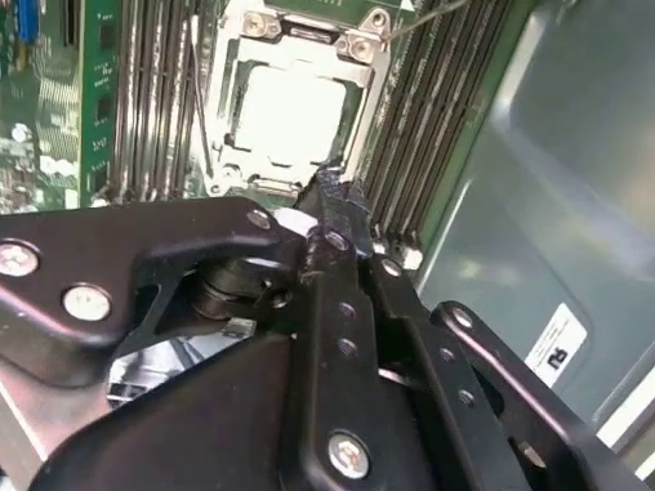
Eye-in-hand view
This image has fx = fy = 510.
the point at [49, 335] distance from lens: 62 mm
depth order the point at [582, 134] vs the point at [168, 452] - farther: The point at [582, 134]
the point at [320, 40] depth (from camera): 214 mm
